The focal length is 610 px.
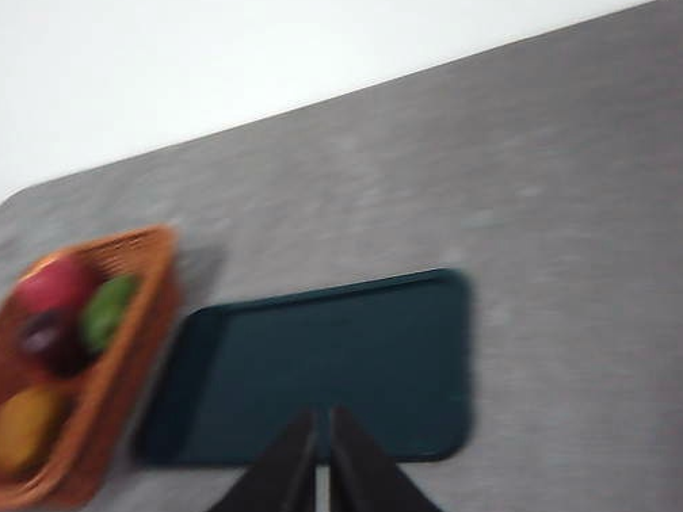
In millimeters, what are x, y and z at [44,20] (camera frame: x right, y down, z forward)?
(-377, -298, 778)

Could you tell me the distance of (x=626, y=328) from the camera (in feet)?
1.292

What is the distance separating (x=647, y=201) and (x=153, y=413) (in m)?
0.417

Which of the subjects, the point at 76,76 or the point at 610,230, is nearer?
the point at 610,230

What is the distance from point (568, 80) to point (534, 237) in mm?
225

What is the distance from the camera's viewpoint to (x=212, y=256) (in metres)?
0.635

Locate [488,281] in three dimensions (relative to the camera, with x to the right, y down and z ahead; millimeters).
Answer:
(111, 19, 467)

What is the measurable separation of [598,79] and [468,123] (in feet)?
0.412

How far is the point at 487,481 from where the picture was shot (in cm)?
35.3

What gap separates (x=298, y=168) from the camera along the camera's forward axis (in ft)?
2.299

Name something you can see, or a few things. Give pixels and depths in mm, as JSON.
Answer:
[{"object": "flat dark plate", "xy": [323, 366], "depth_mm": 462}, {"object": "yellow-brown fruit", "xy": [26, 425], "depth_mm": 464}, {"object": "basket", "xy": [113, 366], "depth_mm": 464}, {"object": "dark purple fruit", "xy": [53, 339], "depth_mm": 529}]

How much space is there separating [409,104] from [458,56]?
0.092m

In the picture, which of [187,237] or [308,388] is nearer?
[308,388]

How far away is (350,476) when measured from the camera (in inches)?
3.62

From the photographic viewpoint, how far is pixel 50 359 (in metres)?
0.534

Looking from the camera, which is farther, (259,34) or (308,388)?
(259,34)

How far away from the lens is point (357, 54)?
29.73 inches

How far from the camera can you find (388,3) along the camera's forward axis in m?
0.707
